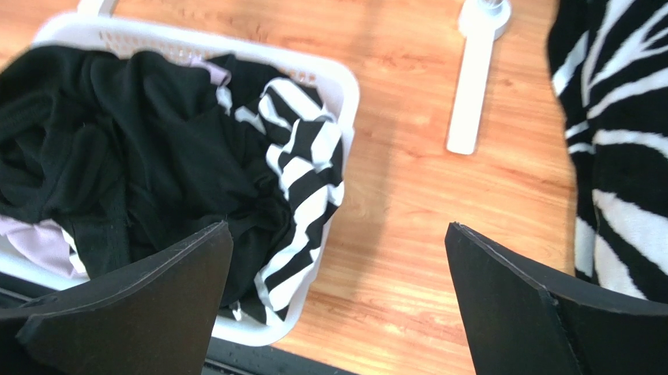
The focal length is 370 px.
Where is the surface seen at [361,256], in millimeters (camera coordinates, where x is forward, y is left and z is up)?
(413, -31, -77)

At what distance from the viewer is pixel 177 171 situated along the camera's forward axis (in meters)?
0.304

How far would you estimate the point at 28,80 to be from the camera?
1.046 ft

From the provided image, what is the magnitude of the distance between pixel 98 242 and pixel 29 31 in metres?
0.432

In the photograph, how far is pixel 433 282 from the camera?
40.0 cm

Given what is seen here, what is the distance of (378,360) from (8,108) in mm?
405

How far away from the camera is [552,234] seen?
0.402m

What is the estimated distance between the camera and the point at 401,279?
404mm

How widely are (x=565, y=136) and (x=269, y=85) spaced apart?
1.122ft

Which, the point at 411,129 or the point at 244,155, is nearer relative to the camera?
the point at 244,155

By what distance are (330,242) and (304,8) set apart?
31.5cm

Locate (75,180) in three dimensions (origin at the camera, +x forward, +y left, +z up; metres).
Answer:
(0.282, 0.196, 0.006)

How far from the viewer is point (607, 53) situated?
14.65 inches

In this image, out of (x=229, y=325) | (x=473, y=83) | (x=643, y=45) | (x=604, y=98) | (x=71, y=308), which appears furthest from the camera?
(x=473, y=83)

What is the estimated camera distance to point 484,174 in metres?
0.425

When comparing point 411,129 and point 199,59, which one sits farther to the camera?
point 411,129

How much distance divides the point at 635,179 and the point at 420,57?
26.6cm

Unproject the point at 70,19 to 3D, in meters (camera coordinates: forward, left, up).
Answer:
(0.396, 0.279, 0.179)

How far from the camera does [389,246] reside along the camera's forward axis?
0.413 m

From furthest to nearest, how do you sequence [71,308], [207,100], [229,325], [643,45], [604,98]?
1. [604,98]
2. [643,45]
3. [207,100]
4. [229,325]
5. [71,308]

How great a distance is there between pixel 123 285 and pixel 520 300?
3.69 inches

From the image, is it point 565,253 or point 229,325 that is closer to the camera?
point 229,325

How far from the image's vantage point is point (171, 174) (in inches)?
11.89
